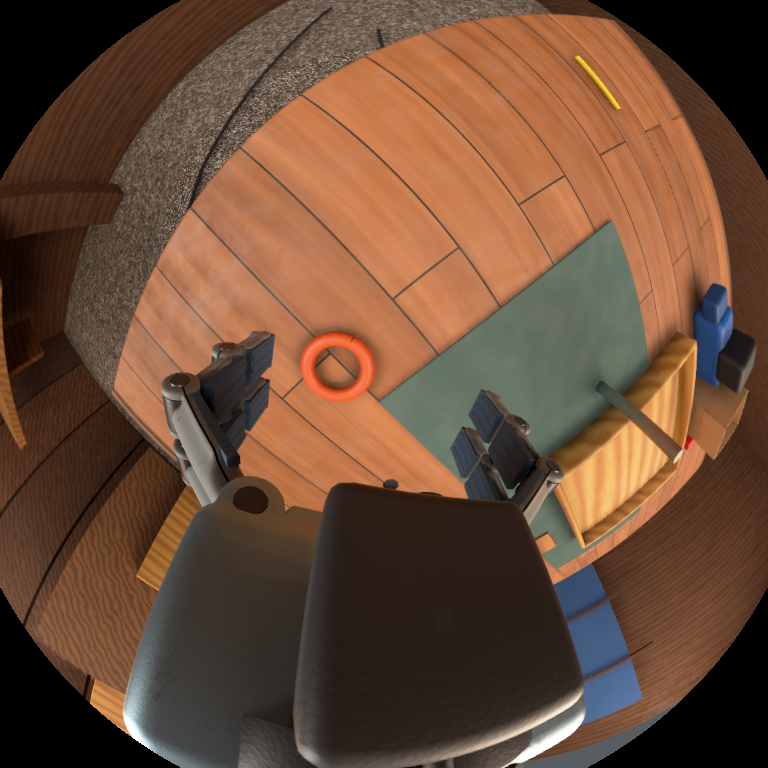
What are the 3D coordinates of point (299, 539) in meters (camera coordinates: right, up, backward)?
(-0.016, -0.029, -0.041)

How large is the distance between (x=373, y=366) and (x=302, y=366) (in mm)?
78

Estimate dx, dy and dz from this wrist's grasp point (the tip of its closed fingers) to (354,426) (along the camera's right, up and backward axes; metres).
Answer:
(-0.031, -0.046, -0.182)

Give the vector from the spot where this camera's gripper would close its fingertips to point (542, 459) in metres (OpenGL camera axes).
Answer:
(0.074, -0.024, 0.055)

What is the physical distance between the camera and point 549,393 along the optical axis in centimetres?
31.1

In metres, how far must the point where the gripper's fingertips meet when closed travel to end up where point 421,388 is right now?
0.16

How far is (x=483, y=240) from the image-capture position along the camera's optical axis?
0.759ft

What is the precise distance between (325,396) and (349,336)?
76 millimetres

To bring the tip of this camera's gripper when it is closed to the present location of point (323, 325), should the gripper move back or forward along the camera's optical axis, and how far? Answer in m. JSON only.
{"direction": "forward", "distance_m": 0.122}

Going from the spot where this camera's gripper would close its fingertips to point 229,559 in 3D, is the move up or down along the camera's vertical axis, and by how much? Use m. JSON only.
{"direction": "down", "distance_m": 0.022}

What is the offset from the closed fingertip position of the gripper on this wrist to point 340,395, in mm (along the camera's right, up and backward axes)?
(-42, -5, -144)

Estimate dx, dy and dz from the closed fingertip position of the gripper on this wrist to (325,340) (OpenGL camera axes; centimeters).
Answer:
(-5.3, 5.3, -11.4)

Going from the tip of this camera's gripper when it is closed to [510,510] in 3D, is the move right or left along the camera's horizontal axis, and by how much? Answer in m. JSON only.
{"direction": "right", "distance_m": 0.027}

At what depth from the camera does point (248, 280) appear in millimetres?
244

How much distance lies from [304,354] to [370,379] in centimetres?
7.7

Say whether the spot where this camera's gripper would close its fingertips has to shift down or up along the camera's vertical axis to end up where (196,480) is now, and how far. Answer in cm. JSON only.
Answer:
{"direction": "down", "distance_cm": 2.7}

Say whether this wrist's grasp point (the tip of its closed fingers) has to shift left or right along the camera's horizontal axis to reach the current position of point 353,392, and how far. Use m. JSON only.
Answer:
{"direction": "left", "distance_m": 0.027}

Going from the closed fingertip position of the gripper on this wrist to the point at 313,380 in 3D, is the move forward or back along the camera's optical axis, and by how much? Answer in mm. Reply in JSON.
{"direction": "forward", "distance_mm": 135}

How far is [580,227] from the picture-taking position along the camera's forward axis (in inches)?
8.41

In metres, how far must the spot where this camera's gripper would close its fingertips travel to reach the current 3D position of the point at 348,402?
0.17
